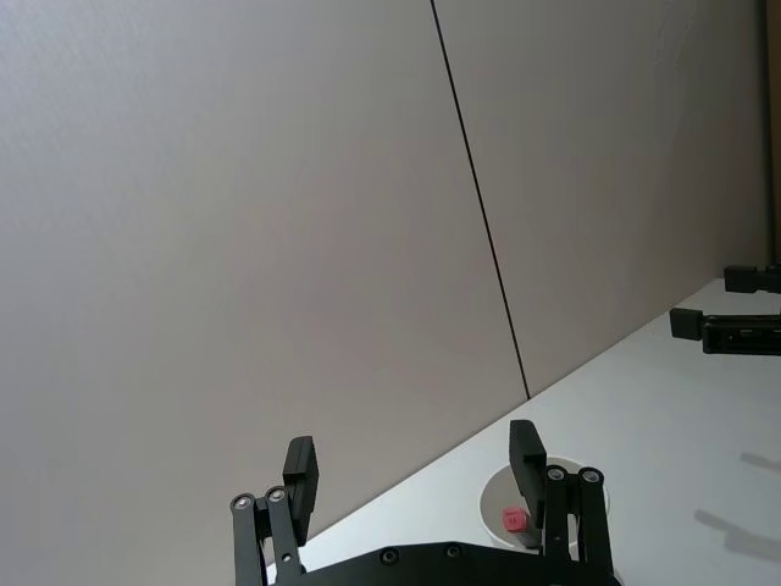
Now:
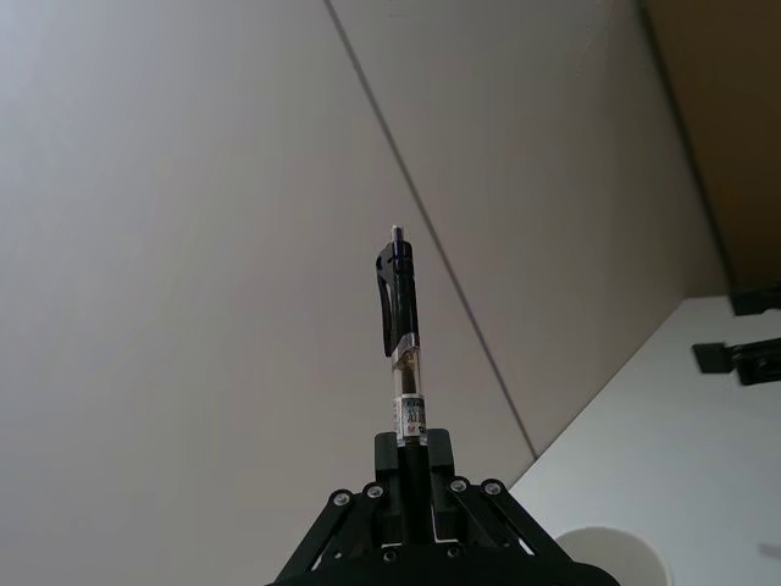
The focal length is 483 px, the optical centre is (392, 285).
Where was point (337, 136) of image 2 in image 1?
[391, 55]
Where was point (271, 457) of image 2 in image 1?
[283, 348]
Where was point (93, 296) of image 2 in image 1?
[144, 175]
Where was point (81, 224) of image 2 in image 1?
[139, 106]
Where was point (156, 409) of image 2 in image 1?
[188, 287]
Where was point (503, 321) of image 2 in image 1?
[522, 267]
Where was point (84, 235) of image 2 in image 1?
[142, 117]
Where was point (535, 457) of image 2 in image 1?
[528, 397]
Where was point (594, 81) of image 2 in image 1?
[675, 34]
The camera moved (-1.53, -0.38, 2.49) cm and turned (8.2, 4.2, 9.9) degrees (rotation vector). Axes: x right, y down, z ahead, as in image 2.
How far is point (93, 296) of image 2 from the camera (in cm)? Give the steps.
Same point in image 1: (144, 175)
Lens distortion: small
Corrected for the turn = (144, 175) rotated by (-8.2, -4.2, -9.9) degrees = (92, 291)
Shift in y = 291 − 296 = -5 px, too small to triangulate
Depth ≈ 36.4 cm
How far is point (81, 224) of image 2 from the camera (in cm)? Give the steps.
Same point in image 1: (139, 106)
Lens distortion: small
Corrected for the turn = (139, 106) rotated by (-8.2, -4.2, -9.9) degrees = (80, 224)
Shift in x = 80 − 81 = -1 px, too small to triangulate
Depth ≈ 36.5 cm
